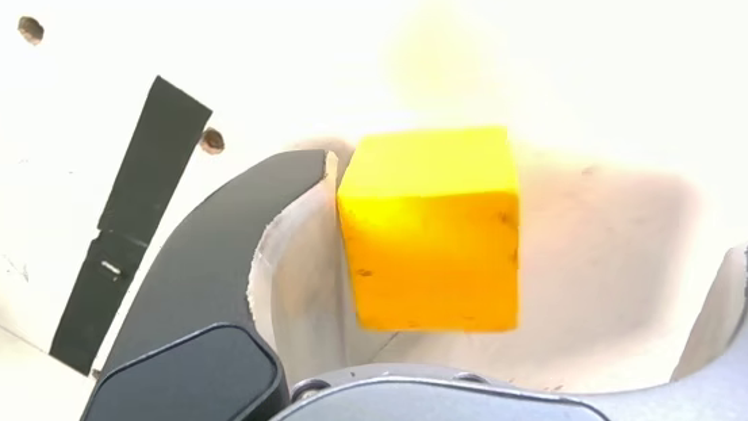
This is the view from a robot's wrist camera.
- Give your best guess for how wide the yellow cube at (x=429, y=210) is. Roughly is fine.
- approximately 4 centimetres
